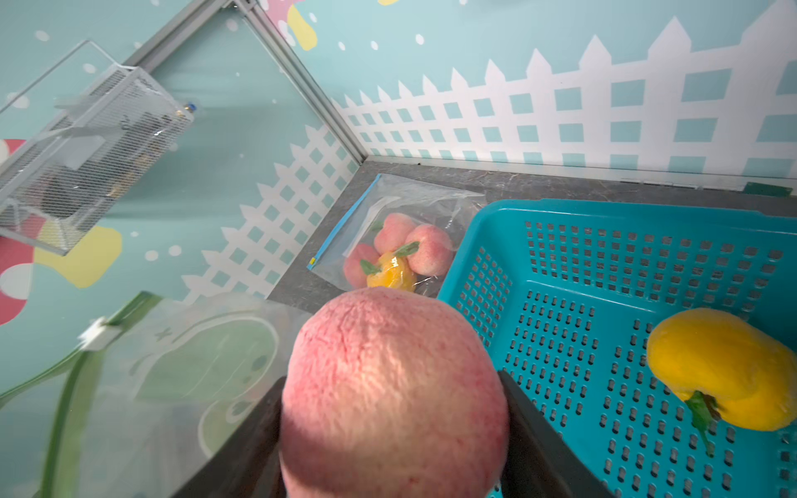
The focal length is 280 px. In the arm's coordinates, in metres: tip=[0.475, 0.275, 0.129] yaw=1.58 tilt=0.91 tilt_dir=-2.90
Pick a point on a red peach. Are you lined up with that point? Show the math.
Red peach: pixel (430, 262)
Spot straight below the gripper: (394, 400)
Offset right in the image ≈ -0.036 m (measured parallel to the ground, though from here the point appears right of the landing spot)
Offset up in the image ≈ 0.162 m
Image right, in the arm's axes = (cos(yaw), sin(yaw)) = (cos(1.58), sin(1.58)) = (-0.009, 1.000)
Image up, in the arm's axes = (-sin(yaw), cos(yaw)) = (-1.000, -0.009)
Move = offset right × image right + offset up × image up = -0.036 × (-0.009, 1.000) + 0.162 × (-1.000, -0.009) = (-0.162, -0.037) m
New position = tip + move = (0.475, 0.275) + (-0.162, -0.037) = (0.313, 0.238) m
Length of the move = √((-0.162)² + (-0.037)²) = 0.166 m
Lined up (within 0.02 m)? 0.166 ≥ 0.02, so no
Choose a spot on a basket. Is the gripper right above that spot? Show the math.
Basket: pixel (568, 275)
Spot straight below the gripper: (394, 400)
Offset right in the image ≈ 0.139 m
Offset up in the image ≈ 0.110 m
Image right, in the arm's axes = (cos(yaw), sin(yaw)) = (cos(1.58), sin(1.58)) = (-0.009, 1.000)
Image up, in the arm's axes = (-sin(yaw), cos(yaw)) = (-1.000, -0.009)
Move = offset right × image right + offset up × image up = 0.139 × (-0.009, 1.000) + 0.110 × (-1.000, -0.009) = (-0.111, 0.138) m
New position = tip + move = (0.475, 0.275) + (-0.111, 0.138) = (0.364, 0.413) m
Length of the move = √((-0.111)² + 0.138²) = 0.177 m
Lined up (within 0.02 m)? 0.177 ≥ 0.02, so no
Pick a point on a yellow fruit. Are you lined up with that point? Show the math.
Yellow fruit: pixel (710, 353)
Spot straight below the gripper: (394, 400)
Offset right in the image ≈ 0.188 m
Offset up in the image ≈ 0.022 m
Image right, in the arm's axes = (cos(yaw), sin(yaw)) = (cos(1.58), sin(1.58)) = (-0.009, 1.000)
Image up, in the arm's axes = (-sin(yaw), cos(yaw)) = (-1.000, -0.009)
Move = offset right × image right + offset up × image up = 0.188 × (-0.009, 1.000) + 0.022 × (-1.000, -0.009) = (-0.024, 0.188) m
New position = tip + move = (0.475, 0.275) + (-0.024, 0.188) = (0.451, 0.463) m
Length of the move = √((-0.024)² + 0.188²) = 0.190 m
Lined up (within 0.02 m)? 0.190 ≥ 0.02, so no
